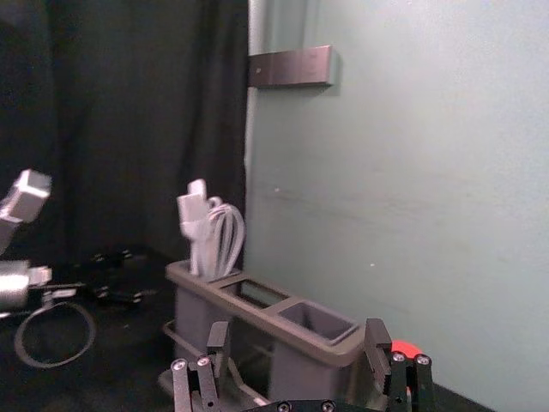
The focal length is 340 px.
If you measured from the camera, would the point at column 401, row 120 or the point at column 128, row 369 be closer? the point at column 128, row 369
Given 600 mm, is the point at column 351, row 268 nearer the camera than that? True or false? false
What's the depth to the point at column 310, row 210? 920 mm
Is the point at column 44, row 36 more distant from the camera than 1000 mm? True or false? false
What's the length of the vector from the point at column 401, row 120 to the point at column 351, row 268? 375 mm
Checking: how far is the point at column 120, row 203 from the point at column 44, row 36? 400 mm
